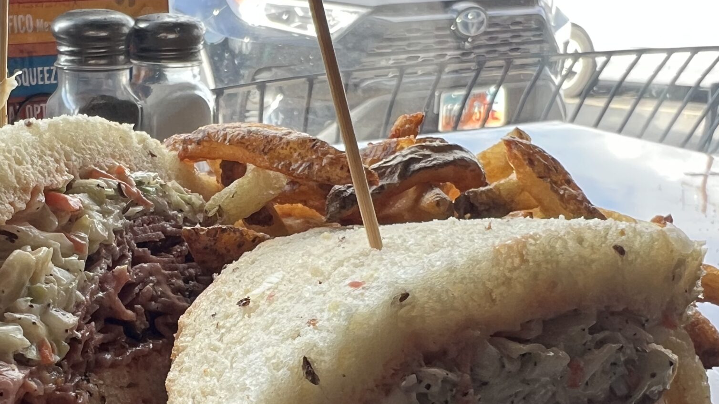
Question: Work out how far the sandwich half at 387,390 is from the camera's viewpoint. Roughly is fine.
Answer: 27 cm

Question: The wooden skewer at 320,16 — depth? Roughly is fine.
Answer: 29 cm

Question: I'd like to know the distance between the crispy french fry at 266,151 and the sandwich half at 387,390. Roughly is fine.
Answer: 11 cm

Question: Tell me if the crispy french fry at 266,151 is nearer to the camera than 60 cm. Reply YES or NO.
Answer: YES

